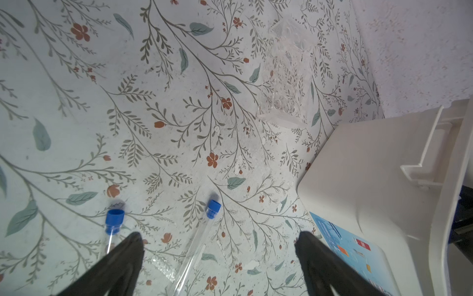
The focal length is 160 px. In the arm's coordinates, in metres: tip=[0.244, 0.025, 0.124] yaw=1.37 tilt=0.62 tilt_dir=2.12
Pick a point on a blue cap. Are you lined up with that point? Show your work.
Blue cap: pixel (214, 206)
Spot straight below the gripper: (174, 186)
Gap right in the image ≈ 0.048 m
Gap up in the image ≈ -0.028 m
Image right, in the arm's axes = (cos(yaw), sin(yaw)) = (cos(1.37), sin(1.37)) = (0.199, 0.980)
Image up, in the arm's axes = (-sin(yaw), cos(yaw)) = (-0.980, 0.199)
Move = gap right × image right + gap up × image up = 0.048 × (0.199, 0.980) + (-0.028) × (-0.980, 0.199) = (0.037, 0.041) m
Target = tip + move = (0.244, 0.025) + (0.037, 0.041) = (0.281, 0.066) m
Length of the move = √(0.037² + 0.041²) = 0.055 m
Lined up (within 0.02 m)? 0.055 ≥ 0.02, so no
